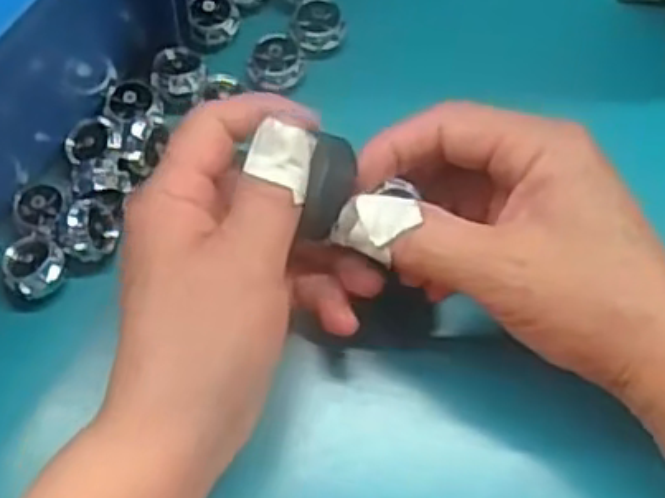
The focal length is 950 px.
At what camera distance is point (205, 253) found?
29.6 cm

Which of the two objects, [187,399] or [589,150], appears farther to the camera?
[589,150]

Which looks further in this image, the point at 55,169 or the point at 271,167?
the point at 55,169

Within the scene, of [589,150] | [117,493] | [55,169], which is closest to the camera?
[117,493]

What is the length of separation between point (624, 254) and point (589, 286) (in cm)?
1.5

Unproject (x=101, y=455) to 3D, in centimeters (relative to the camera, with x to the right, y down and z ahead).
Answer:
(-7.0, 6.2, 28.3)

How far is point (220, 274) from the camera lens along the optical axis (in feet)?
0.962

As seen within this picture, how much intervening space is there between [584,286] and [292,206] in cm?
9.7

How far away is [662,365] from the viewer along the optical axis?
0.981ft

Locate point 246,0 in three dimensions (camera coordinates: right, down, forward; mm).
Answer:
(-39, -113, 433)

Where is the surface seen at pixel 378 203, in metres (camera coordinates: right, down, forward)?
(0.015, -0.015, 0.317)

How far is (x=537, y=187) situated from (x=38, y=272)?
0.188 metres

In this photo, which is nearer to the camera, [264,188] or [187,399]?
[187,399]

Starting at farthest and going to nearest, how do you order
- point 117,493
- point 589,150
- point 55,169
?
point 55,169 > point 589,150 > point 117,493

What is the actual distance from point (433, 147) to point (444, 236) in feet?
0.126

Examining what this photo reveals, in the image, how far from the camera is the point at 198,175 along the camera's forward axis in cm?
32.3

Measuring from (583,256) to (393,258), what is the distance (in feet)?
0.193

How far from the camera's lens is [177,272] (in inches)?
11.55

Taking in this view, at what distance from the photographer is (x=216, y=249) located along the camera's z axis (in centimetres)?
29.8

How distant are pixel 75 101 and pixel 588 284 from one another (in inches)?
8.95

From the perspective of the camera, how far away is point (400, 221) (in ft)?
1.026

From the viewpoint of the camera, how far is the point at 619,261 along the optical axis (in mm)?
302

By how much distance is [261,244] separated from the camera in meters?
0.304
